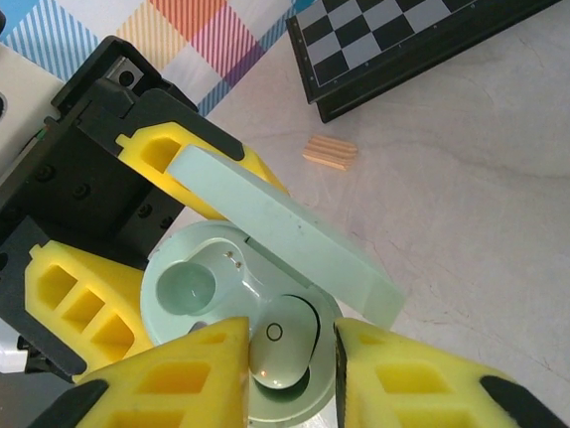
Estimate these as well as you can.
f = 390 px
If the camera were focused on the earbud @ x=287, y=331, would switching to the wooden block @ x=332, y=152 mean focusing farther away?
yes
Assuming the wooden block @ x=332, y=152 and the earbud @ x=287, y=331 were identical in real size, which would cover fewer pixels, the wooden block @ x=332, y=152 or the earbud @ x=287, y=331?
the wooden block
